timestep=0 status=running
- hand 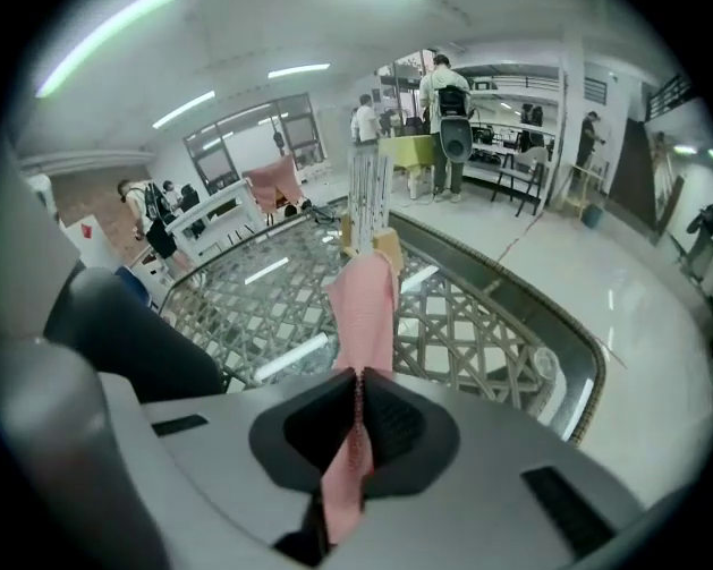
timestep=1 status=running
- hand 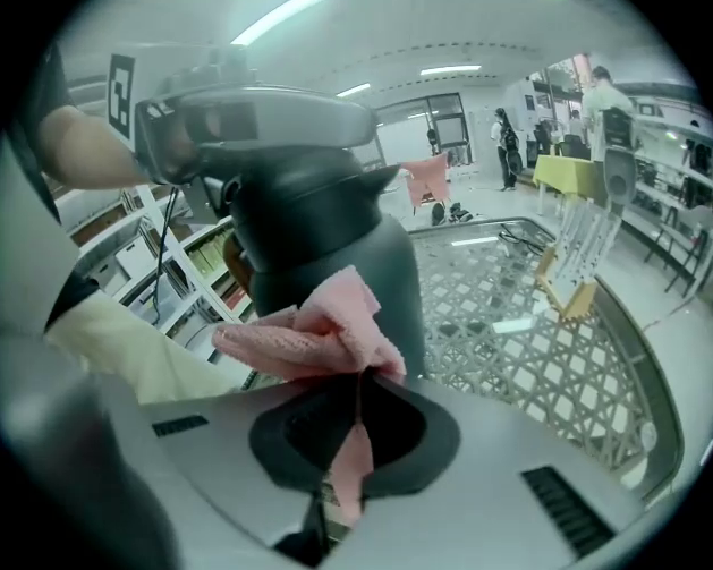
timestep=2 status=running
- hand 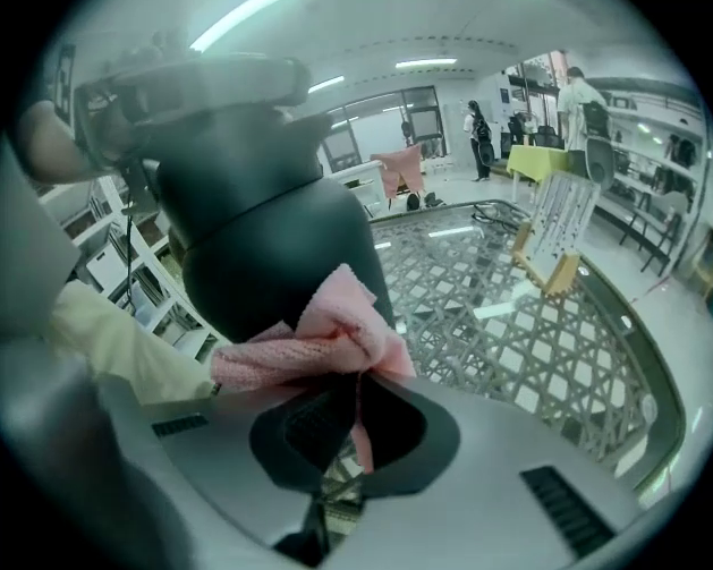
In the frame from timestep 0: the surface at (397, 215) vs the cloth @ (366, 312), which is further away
The surface at (397, 215)

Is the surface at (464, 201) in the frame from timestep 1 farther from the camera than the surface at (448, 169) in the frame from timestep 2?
Nope

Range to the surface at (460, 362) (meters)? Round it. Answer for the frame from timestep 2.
0.16 meters

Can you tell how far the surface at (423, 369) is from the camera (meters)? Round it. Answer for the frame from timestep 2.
0.17 meters

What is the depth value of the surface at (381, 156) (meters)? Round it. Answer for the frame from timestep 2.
1.67 meters

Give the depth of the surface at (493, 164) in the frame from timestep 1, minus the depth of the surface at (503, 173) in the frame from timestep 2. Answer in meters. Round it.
0.40 meters

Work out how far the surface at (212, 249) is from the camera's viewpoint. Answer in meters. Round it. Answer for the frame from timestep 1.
1.53 meters

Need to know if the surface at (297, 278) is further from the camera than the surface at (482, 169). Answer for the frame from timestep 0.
Nope

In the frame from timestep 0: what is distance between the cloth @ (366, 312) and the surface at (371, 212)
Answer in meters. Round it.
0.13 meters

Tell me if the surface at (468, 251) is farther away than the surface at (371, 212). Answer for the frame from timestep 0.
Yep

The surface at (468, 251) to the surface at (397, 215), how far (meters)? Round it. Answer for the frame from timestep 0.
0.17 meters

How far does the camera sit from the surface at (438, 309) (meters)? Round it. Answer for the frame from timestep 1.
0.26 meters

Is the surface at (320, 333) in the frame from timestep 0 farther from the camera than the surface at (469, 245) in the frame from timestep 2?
Nope

